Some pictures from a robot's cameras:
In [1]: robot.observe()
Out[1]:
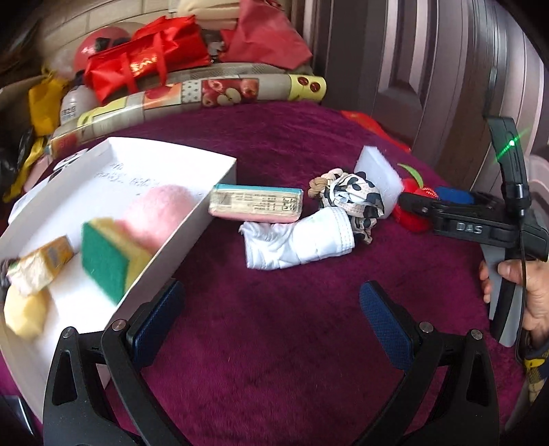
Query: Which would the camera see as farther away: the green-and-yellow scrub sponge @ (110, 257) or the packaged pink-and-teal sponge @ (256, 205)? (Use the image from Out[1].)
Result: The packaged pink-and-teal sponge
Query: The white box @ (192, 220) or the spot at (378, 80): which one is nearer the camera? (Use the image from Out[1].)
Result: The white box @ (192, 220)
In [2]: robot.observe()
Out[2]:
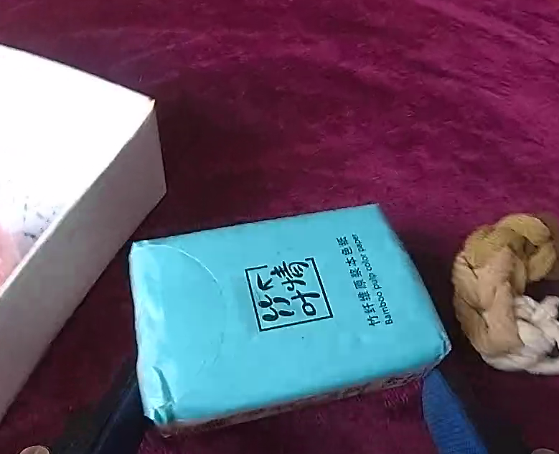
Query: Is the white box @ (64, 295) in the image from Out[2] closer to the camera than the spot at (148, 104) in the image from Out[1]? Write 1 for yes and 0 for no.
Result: 1
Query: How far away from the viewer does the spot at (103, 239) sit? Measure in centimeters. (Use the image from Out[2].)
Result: 13.1 cm
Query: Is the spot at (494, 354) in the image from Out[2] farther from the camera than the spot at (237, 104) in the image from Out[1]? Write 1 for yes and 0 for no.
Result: 0
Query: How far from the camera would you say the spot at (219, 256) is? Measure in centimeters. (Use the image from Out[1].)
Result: 17.4 cm
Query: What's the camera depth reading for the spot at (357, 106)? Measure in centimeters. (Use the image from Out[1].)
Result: 75.9 cm
